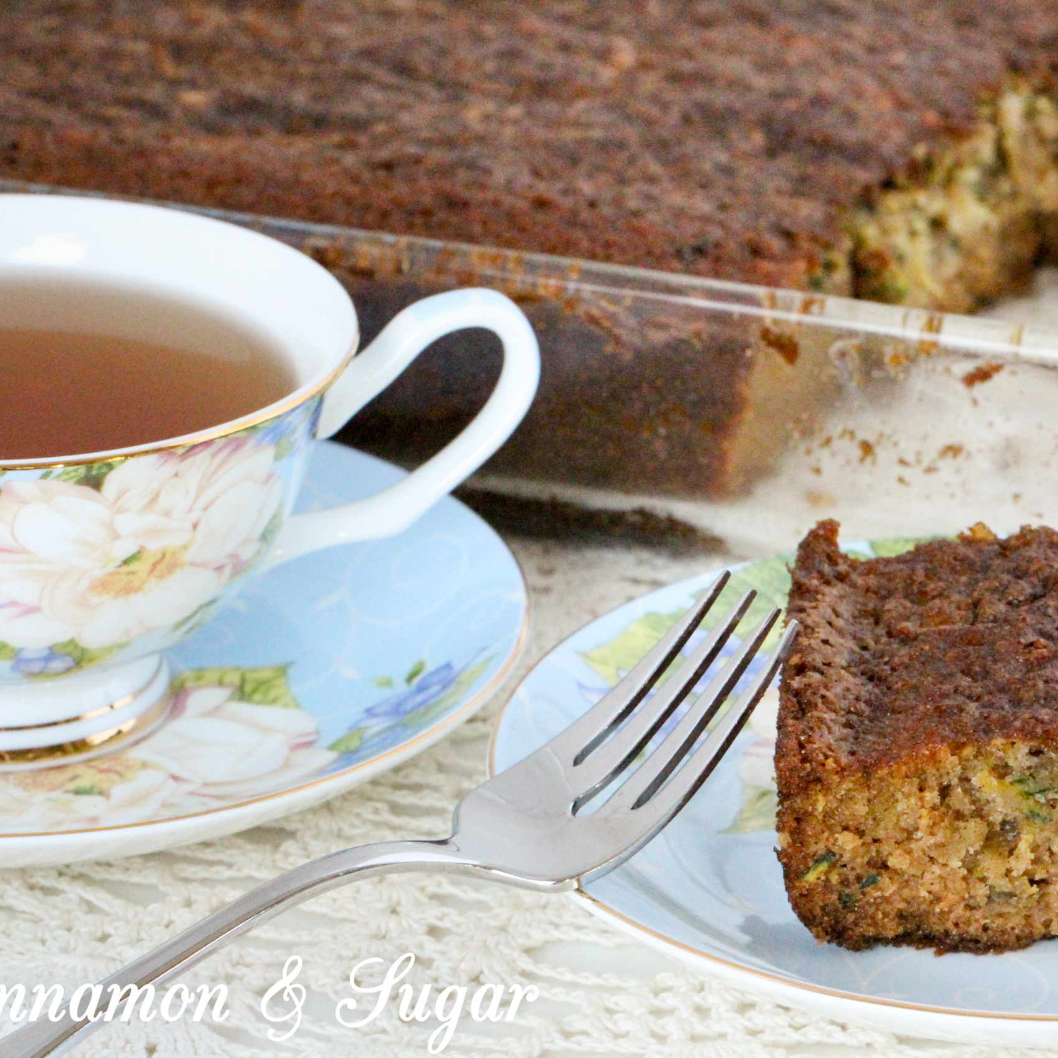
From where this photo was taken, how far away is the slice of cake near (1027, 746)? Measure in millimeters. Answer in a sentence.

Along the camera's viewing axis, the slice of cake near (1027, 746) is 270 millimeters out.

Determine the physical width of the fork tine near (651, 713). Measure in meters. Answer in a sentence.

The breadth of the fork tine near (651, 713) is about 0.003 meters.

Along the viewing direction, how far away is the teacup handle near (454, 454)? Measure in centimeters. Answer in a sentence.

The range from the camera to the teacup handle near (454, 454) is 32.1 centimeters.

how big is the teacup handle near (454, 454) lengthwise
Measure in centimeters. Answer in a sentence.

Physically, the teacup handle near (454, 454) is about 4.8 centimeters in length.

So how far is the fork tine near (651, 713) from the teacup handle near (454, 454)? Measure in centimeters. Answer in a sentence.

A straight line from the fork tine near (651, 713) to the teacup handle near (454, 454) would be 5.4 centimeters long.

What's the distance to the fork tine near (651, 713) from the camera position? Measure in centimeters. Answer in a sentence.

From where the picture was taken, the fork tine near (651, 713) is about 28.7 centimeters away.

